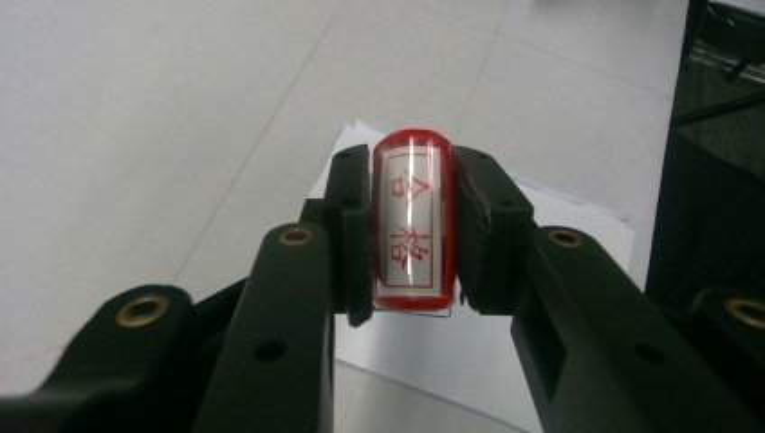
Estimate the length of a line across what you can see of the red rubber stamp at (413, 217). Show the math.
Actual span ~ 4.8 cm
Opposite edges: (413, 128), (413, 311)
Span in the image = 311 - 128 = 183 px
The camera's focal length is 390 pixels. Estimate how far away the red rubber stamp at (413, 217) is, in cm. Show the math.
Depth = focal length * actual span / span in the image = 390 * 4.8 / 183 = 10.2 cm
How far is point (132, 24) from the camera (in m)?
0.22
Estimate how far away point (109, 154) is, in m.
0.19
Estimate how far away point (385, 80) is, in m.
0.21
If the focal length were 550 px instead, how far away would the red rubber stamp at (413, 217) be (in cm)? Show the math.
Depth = focal length * actual span / span in the image = 550 * 4.8 / 183 = 14.4 cm
